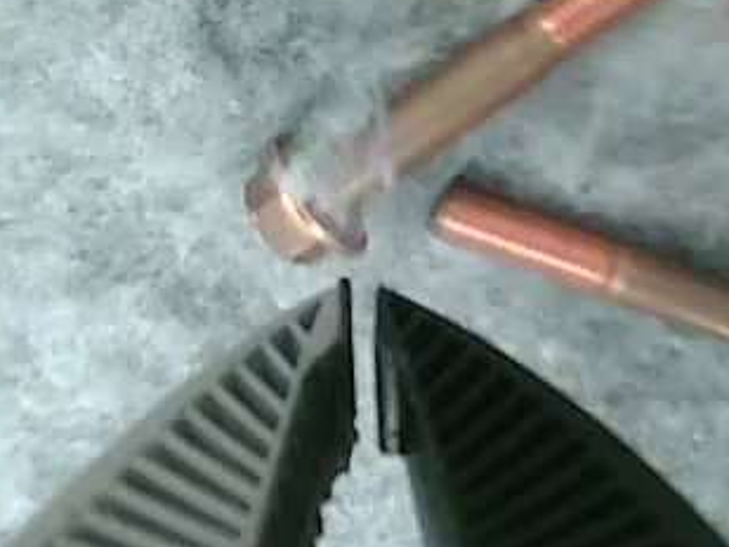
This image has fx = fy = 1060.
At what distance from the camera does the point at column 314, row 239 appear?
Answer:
The point at column 314, row 239 lies at roughly 151 mm from the camera.
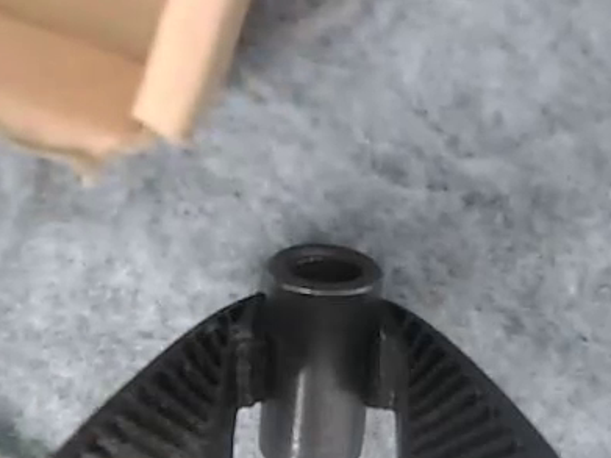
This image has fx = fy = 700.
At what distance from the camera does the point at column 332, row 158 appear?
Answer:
The point at column 332, row 158 lies at roughly 116 mm from the camera.
